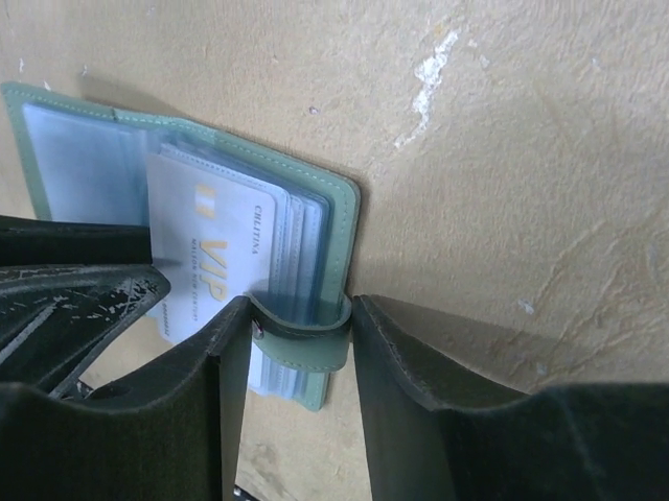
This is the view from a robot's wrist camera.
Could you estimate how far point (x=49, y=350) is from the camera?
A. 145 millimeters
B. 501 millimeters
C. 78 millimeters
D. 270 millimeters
A.
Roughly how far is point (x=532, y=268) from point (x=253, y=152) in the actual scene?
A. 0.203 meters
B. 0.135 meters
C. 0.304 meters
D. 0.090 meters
D.
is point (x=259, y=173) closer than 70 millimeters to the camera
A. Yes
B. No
B.
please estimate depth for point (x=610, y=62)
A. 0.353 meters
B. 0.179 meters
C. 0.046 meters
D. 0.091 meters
D.
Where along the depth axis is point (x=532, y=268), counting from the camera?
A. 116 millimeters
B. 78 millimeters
A.
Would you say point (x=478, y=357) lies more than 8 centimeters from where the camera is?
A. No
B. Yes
B.
